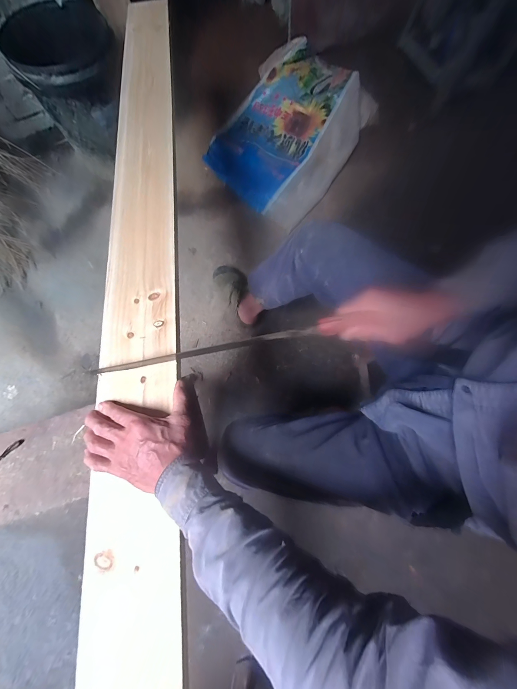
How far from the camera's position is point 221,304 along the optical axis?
1003 millimetres

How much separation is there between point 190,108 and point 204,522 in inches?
58.36

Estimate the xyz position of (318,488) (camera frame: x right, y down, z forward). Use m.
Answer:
(0.093, 0.224, 0.404)

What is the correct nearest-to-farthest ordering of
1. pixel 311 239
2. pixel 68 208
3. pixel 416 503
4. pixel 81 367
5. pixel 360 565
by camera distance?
pixel 416 503
pixel 311 239
pixel 360 565
pixel 81 367
pixel 68 208

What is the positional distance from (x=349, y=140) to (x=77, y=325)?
1383 mm

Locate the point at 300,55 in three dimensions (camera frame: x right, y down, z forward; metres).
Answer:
(0.188, -1.278, 1.154)

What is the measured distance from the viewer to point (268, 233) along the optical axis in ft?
3.648

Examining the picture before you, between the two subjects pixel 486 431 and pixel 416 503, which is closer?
pixel 486 431

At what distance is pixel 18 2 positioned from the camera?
0.821 meters

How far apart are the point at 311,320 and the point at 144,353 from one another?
0.645 metres

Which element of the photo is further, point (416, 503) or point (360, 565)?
point (360, 565)

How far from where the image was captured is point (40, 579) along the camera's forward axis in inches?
30.22

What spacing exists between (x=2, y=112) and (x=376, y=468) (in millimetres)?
1744

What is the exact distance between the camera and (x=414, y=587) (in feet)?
2.331

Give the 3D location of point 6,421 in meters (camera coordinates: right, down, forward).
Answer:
(-0.819, 0.250, 0.847)

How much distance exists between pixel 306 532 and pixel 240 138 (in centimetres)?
151.4

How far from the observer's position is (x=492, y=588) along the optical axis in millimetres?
676

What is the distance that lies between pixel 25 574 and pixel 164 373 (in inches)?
35.60

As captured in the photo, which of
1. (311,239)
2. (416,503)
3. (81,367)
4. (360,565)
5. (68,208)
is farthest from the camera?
(68,208)

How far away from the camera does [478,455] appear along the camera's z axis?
29.6 centimetres

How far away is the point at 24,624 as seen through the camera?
72.2cm

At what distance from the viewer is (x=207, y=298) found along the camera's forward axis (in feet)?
3.262
